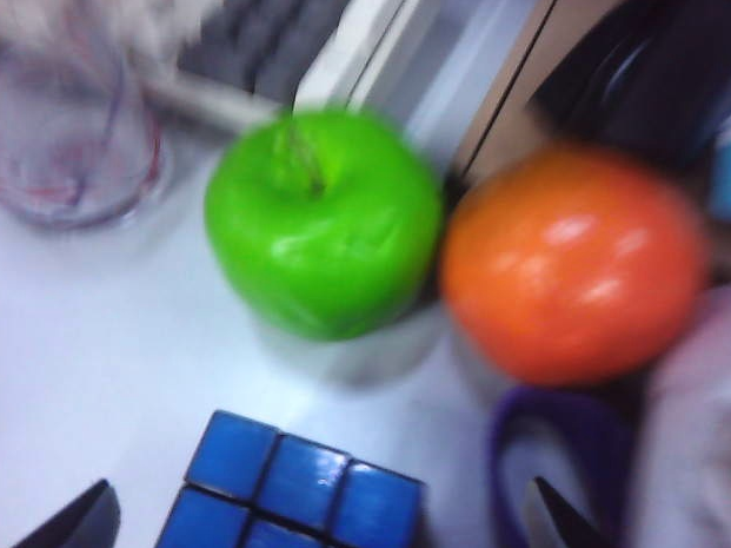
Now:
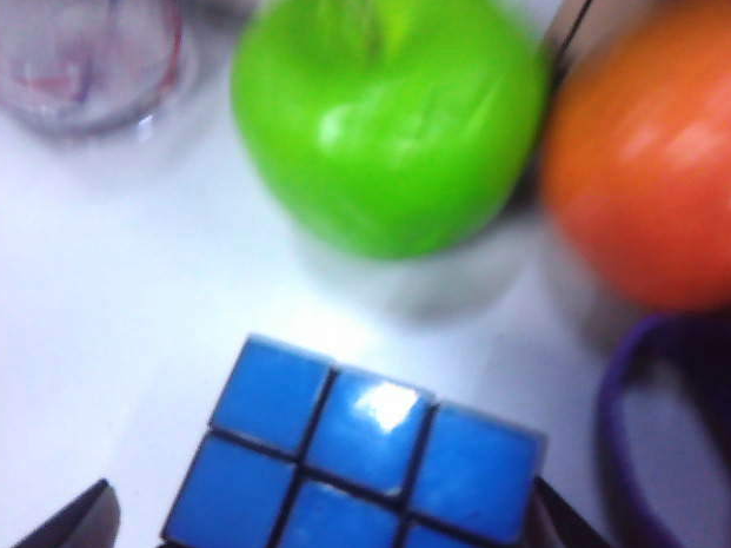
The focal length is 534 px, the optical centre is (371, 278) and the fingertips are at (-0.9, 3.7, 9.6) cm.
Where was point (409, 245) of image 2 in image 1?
[341, 331]
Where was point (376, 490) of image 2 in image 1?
[306, 526]
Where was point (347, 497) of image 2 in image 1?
[286, 531]
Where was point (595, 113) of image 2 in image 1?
[472, 238]
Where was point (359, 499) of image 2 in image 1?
[294, 532]
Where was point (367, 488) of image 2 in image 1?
[300, 524]
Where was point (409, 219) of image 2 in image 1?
[339, 315]
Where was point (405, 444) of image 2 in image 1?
[328, 493]
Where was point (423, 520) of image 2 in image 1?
[338, 545]
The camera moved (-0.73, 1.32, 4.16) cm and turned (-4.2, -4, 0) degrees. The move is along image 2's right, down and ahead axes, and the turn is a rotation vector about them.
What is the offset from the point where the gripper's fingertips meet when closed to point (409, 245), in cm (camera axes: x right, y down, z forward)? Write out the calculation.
Same point in image 1: (341, 331)
Lens distortion: small
Corrected for the turn = (341, 331) rotated by (4.2, 4, 0) degrees = (378, 292)
Parallax in y = 292 - 245 = 47 px
Pixels from centre = 292 - 278 = 14 px
Depth = (focal length * move down - pixels from centre * move ahead) / parallax = (534 * 1.32 - 14 * 4.16) / 47 = (704.88 - 58.24) / 47 = 646.64 / 47 = 13.8 cm
Right of the camera = (x - centre x) * depth / focal length = (409 - 371) * 13.8 / 534 = 1.0 cm
Down from the camera = (y - centre y) * depth / focal length = (245 - 278) * 13.8 / 534 = -0.9 cm
From the fingertips = (right, down, depth) - fingertips = (1.0, -0.9, 13.8) - (-0.9, 3.7, 9.6) = (1.9, -4.6, 4.2) cm
Between the fingers? no
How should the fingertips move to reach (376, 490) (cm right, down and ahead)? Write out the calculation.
Same point in image 1: (306, 526)
Lens distortion: small
Corrected for the turn = (306, 526) rotated by (4.2, 4, 0) degrees = (345, 479)
Parallax in x = 345 - 376 = -31 px
Pixels from centre = 345 - 371 = -26 px
Depth = (focal length * move right - pixels from centre * move ahead) / parallax = (534 * (-0.73) - (-26) * 4.16) / (-31) = (-389.82 - (-108.16)) / (-31) = -281.66 / (-31) = 9.1 cm
Right of the camera = (x - centre x) * depth / focal length = (376 - 371) * 9.1 / 534 = 0.1 cm
Down from the camera = (y - centre y) * depth / focal length = (490 - 278) * 9.1 / 534 = 3.6 cm
From the fingertips = (right, down, depth) - fingertips = (0.1, 3.6, 9.1) - (-0.9, 3.7, 9.6) = (1.0, -0.1, -0.5) cm
Between the fingers? yes
